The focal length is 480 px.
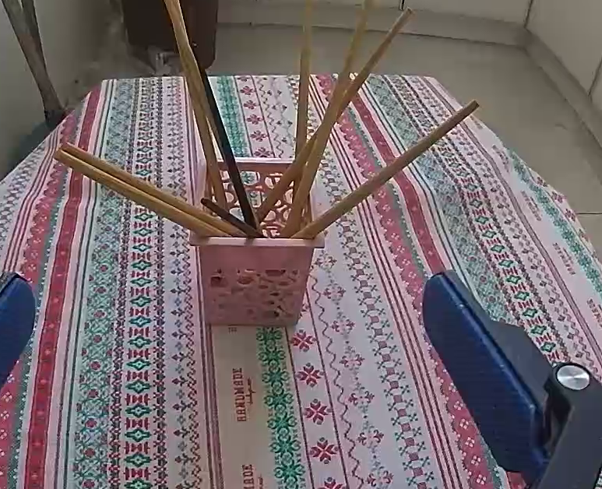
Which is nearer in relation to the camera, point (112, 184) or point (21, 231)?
point (112, 184)

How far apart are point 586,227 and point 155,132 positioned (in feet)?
2.631

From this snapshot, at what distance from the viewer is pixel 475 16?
1204mm

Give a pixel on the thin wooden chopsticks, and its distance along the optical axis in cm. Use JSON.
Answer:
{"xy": [336, 114], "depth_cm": 28.0}

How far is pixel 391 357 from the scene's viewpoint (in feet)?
1.134

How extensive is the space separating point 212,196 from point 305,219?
0.066 metres

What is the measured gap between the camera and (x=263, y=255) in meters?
0.285

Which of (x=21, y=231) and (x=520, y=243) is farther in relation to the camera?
(x=520, y=243)

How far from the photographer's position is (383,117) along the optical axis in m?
0.526

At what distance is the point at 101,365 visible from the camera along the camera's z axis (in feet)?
1.030

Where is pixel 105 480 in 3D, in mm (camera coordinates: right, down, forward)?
(-114, 156, 261)

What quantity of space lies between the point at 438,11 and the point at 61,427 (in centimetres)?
131.0

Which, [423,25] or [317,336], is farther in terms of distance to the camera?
[423,25]

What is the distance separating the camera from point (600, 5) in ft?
2.827

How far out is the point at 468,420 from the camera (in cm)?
31.5

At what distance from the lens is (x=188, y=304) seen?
1.173 ft

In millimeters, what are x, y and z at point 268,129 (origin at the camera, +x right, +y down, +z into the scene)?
(-34, -120, 493)

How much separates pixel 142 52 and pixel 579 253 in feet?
3.005
